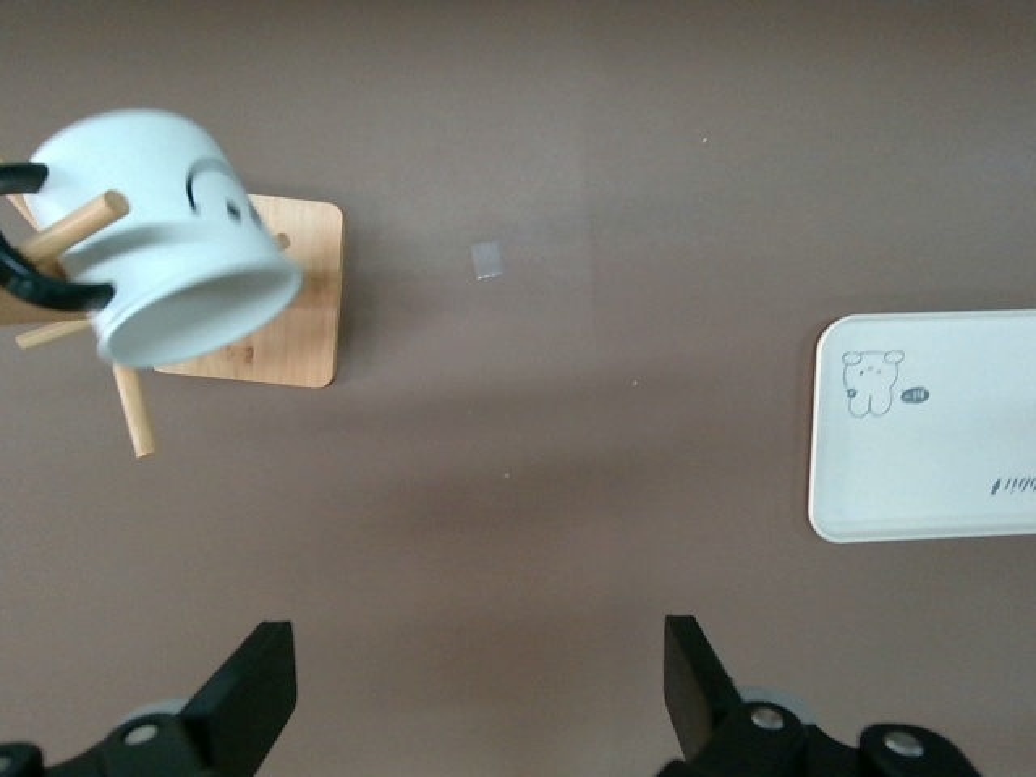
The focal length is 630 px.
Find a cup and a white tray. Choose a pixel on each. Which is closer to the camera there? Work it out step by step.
Cup: at (188, 274), depth: about 26.2 cm
White tray: at (923, 452), depth: about 60.0 cm
Compare the depths: 26.2 < 60.0
Closer: cup
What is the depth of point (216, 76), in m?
0.516
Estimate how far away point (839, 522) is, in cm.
60.7
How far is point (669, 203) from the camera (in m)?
0.551
